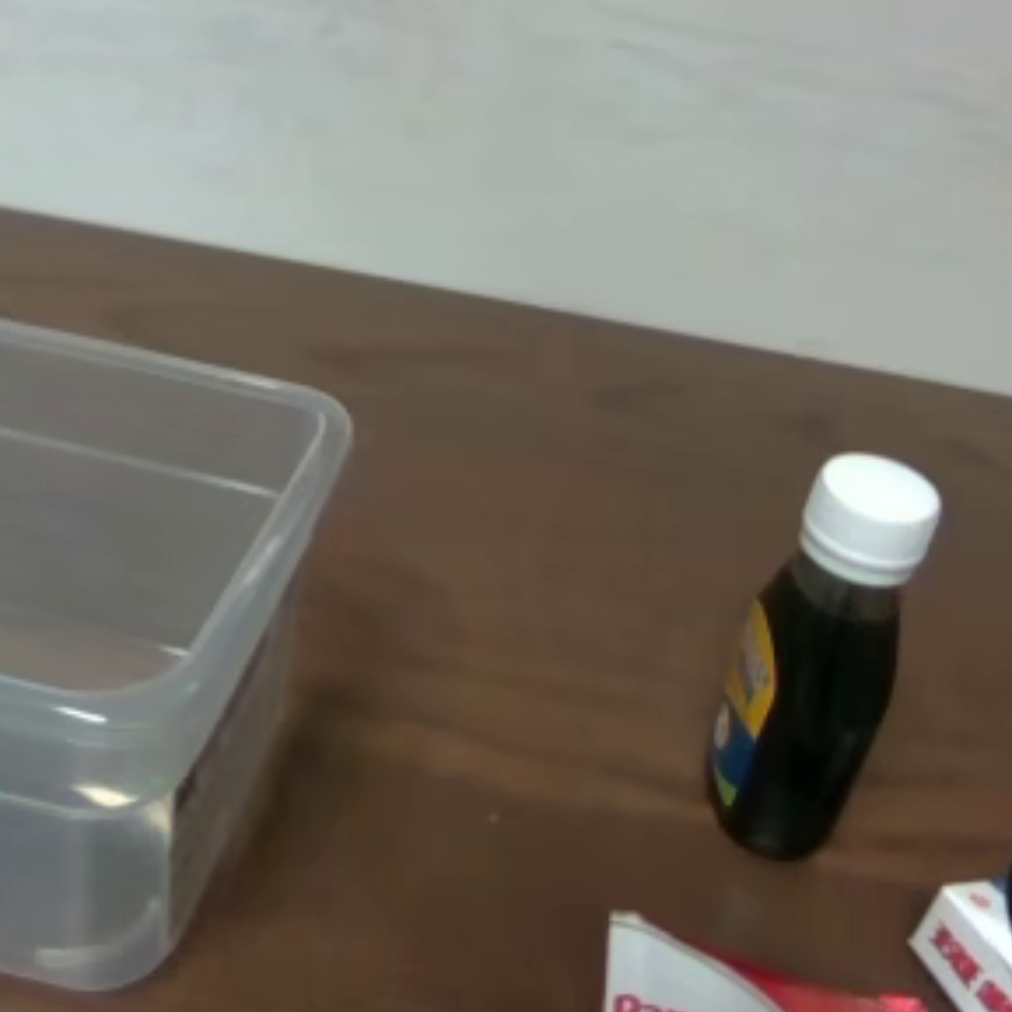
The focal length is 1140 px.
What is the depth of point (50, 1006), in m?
0.259
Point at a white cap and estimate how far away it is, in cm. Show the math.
Position in the image: (873, 506)
Edge pixels: (809, 500), (928, 540)
Size in pixels = √((928 - 809)² + (540 - 500)²) = 126 px
Physical size ≈ 2.9 cm
Depth = focal length × physical size / size in pixels = 1140 × 2.9 / 126 = 26.2 cm
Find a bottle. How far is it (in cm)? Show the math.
Position in the image: (814, 670)
Edge pixels: (742, 629), (892, 679)
Size in pixels = √((892 - 742)² + (679 - 629)²) = 158 px
Physical size ≈ 3.9 cm
Depth = focal length × physical size / size in pixels = 1140 × 3.9 / 158 = 28.1 cm
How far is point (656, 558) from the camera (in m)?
0.439
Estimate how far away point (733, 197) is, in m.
0.565
